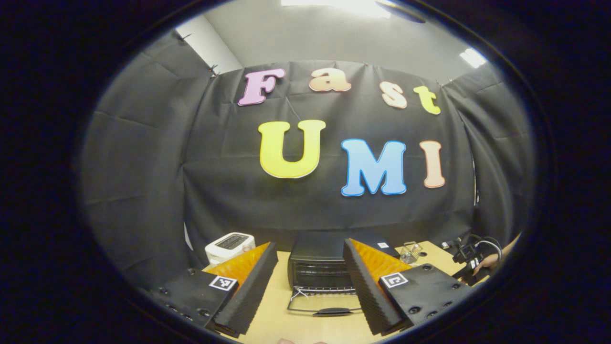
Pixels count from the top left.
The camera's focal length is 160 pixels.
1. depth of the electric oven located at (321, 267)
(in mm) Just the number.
392
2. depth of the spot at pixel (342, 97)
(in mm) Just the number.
745
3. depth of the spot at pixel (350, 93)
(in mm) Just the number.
741
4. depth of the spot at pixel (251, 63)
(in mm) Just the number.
1697
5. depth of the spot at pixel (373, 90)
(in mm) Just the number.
729
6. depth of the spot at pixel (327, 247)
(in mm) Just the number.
454
